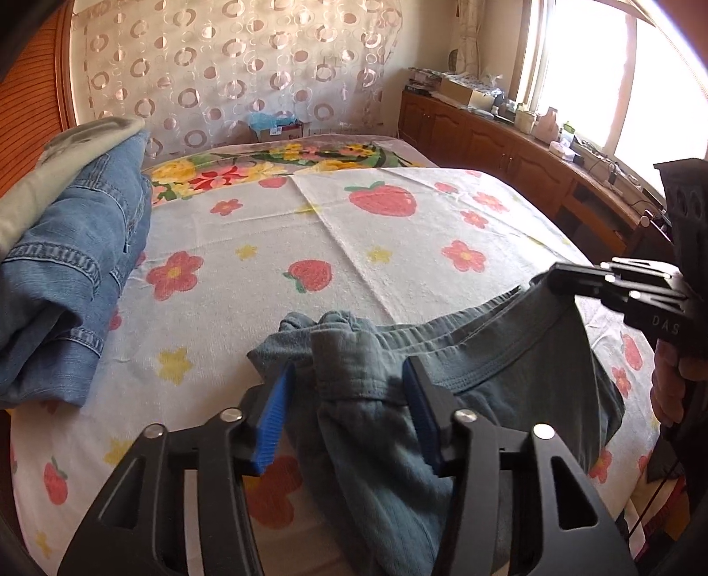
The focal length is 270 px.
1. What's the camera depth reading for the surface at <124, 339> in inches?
6.0
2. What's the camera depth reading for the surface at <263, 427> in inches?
2.9
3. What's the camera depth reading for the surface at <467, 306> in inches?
7.8
